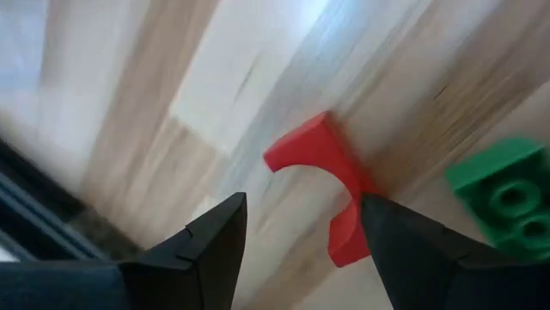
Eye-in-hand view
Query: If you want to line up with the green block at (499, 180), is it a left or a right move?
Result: right
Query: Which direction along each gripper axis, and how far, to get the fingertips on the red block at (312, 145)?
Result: right 0.006 metres, up 0.017 metres and forward 0.025 metres
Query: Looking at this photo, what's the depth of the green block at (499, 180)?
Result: 0.101 metres
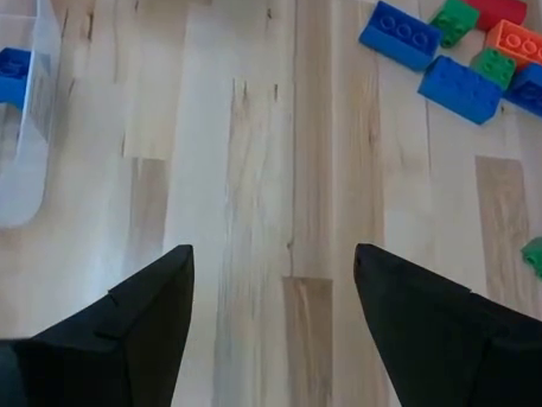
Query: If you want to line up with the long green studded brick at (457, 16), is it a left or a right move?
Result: right
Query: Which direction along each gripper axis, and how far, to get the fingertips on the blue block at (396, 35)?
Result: right 0.128 metres, up 0.075 metres and forward 0.268 metres
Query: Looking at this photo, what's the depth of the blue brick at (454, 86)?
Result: 0.328 metres
